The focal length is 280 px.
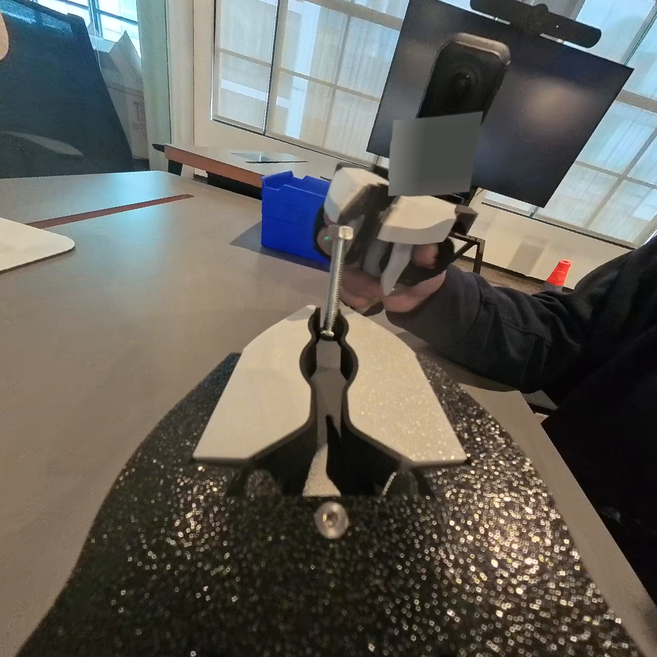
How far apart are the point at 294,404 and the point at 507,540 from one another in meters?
0.053

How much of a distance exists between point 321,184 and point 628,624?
65.9cm

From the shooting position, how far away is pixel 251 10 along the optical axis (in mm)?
3019

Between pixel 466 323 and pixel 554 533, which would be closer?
pixel 554 533

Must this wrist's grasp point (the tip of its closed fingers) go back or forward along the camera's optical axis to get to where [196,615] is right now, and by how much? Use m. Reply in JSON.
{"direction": "back", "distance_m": 0.105}

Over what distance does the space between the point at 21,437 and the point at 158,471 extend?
0.153 m

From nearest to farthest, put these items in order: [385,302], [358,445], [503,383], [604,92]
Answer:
[358,445] < [385,302] < [503,383] < [604,92]

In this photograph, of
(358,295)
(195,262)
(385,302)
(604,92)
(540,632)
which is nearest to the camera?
(540,632)

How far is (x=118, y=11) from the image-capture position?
3015 millimetres

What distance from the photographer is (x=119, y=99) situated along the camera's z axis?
2916 mm

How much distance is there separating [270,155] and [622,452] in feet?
4.819

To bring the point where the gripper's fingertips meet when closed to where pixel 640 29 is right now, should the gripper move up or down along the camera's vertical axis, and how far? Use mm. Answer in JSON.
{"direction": "up", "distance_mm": 2852}

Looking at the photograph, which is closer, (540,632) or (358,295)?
(540,632)

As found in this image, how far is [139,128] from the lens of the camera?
318.4 centimetres

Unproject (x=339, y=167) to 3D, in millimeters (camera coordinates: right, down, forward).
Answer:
(6, -90, 154)

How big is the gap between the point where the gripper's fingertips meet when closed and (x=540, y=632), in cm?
12.1

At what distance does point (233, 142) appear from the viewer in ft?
11.755

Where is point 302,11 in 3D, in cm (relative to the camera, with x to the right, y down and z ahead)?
(-28.3, -343.2, 298.1)

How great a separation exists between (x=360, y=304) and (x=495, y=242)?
4.251 m

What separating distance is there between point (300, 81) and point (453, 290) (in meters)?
4.219

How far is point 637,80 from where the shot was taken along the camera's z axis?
9.281 feet

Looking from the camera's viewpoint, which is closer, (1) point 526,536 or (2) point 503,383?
(1) point 526,536

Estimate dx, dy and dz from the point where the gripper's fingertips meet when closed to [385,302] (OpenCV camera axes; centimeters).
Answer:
(5.3, -1.5, 11.1)

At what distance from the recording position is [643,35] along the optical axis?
8.706 feet

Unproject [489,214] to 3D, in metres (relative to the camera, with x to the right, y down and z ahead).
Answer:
(2.065, -1.459, 3.536)

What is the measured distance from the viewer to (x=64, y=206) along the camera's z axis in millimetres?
394

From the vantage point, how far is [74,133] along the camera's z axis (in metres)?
0.909
